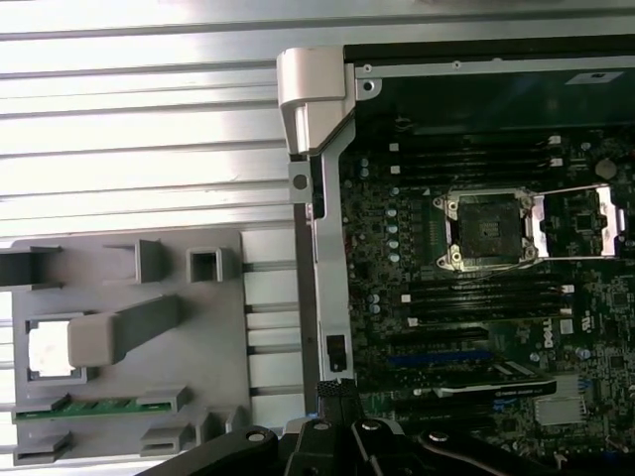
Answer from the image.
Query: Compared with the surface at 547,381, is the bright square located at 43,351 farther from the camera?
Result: Yes.
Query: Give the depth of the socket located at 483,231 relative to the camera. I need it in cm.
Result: 36.3 centimeters.
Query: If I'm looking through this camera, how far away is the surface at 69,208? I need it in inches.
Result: 14.9 inches.
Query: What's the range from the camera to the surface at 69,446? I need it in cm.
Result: 36.3 centimeters.
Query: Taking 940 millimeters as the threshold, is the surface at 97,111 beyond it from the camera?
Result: No.
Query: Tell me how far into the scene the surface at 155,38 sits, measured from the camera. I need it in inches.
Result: 15.2 inches.
